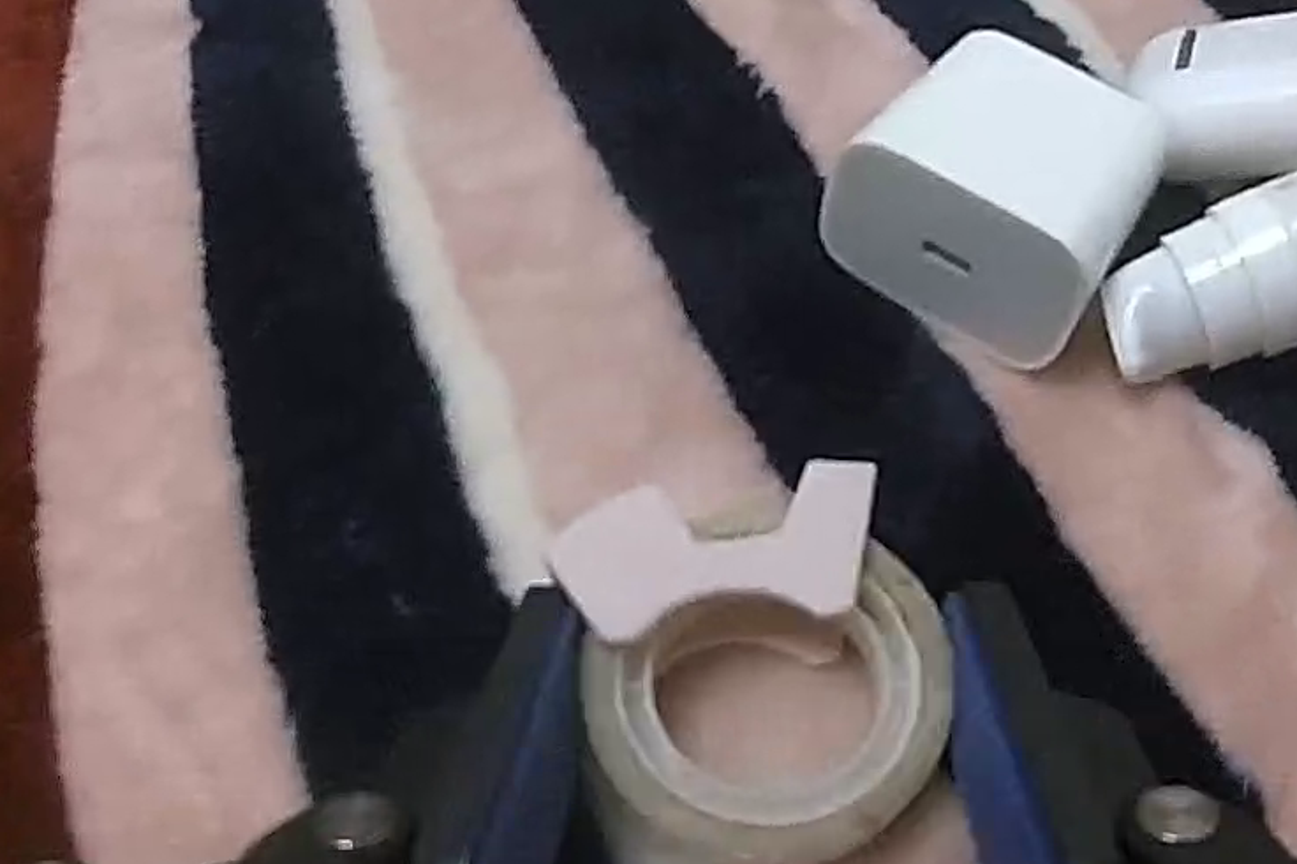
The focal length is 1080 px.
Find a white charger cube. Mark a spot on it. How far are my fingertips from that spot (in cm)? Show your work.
Where the fingertips would meet: at (763, 612), depth ≈ 13.1 cm
White charger cube: at (989, 201), depth ≈ 14.6 cm
Ahead = object depth - fingertip depth = 14.6 - 13.1 = 1.5 cm
Right of the fingertips ≈ 3.1 cm
Down from the fingertips ≈ -5.3 cm
Distance = √(ahead² + right² + down²) = √(1.5² + 3.1² + (-5.3)²) = 6.3 cm
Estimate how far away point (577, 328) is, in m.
0.16
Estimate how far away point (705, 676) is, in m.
0.12
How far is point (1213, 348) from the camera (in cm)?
14.9
